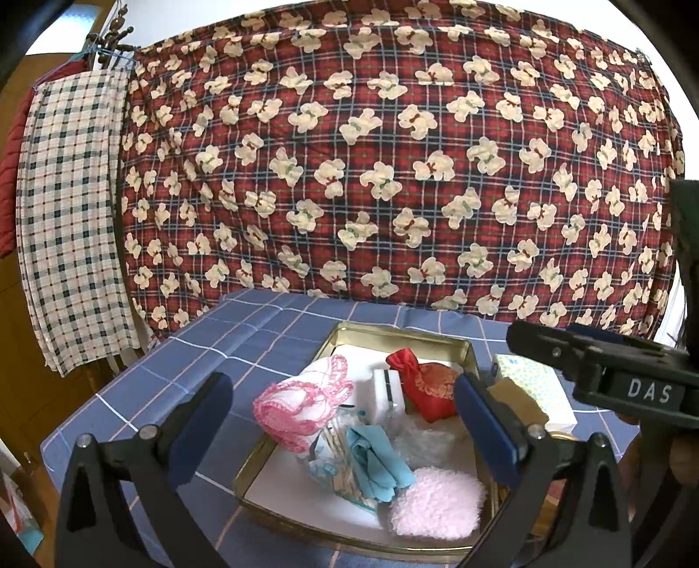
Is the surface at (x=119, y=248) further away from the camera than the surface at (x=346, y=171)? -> Yes
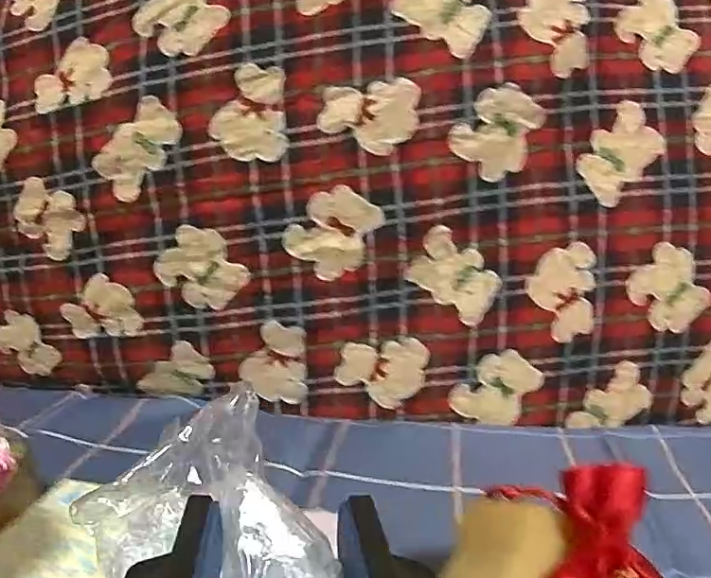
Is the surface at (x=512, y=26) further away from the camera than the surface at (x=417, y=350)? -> No
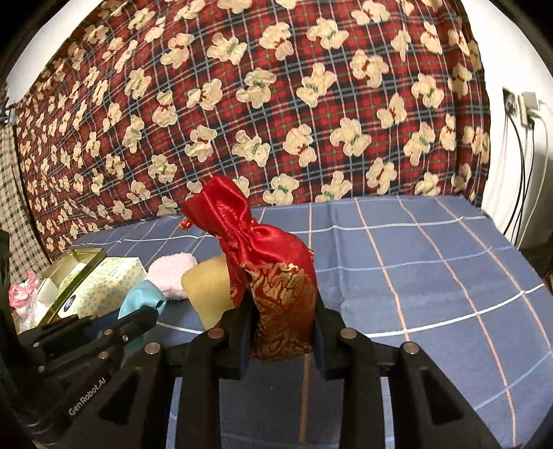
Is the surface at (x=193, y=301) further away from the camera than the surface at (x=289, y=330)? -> Yes
